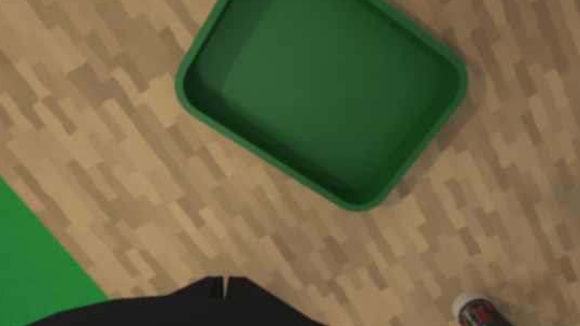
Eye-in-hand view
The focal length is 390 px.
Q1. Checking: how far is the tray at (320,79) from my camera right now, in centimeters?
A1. About 39.5 centimeters.

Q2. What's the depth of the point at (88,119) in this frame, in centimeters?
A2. Estimated at 39.5 centimeters.

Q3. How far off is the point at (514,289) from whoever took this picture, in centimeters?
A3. The point at (514,289) sits about 49.3 centimeters away.

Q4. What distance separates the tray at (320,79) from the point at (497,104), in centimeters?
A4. About 19.0 centimeters, straight-line.

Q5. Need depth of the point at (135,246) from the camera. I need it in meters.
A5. Depth: 0.443 meters.

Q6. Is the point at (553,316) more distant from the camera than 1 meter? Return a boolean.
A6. false

